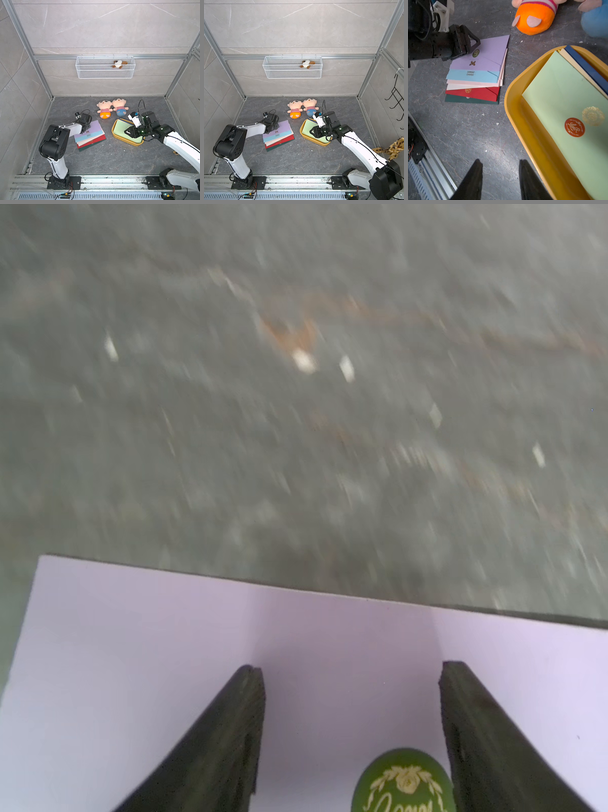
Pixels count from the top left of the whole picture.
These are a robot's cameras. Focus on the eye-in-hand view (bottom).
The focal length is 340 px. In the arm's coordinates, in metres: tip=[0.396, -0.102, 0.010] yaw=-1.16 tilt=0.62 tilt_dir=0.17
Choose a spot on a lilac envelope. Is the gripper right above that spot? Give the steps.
Lilac envelope: pixel (119, 650)
Spot straight below the gripper: (351, 685)
Offset right in the image ≈ -0.062 m
Offset up in the image ≈ 0.012 m
Image right, in the arm's axes = (cos(yaw), sin(yaw)) = (cos(-1.16), sin(-1.16)) = (0.399, -0.917)
Image up, in the arm's axes = (-sin(yaw), cos(yaw)) = (0.917, 0.399)
Move = offset right * image right + offset up * image up = -0.062 * (0.399, -0.917) + 0.012 * (0.917, 0.399) = (-0.014, 0.062) m
New position = tip + move = (0.396, -0.102) + (-0.014, 0.062) = (0.382, -0.040) m
Distance to move = sqrt((-0.014)^2 + 0.062^2) = 0.064 m
Lined up (within 0.02 m)? 0.064 >= 0.02, so no
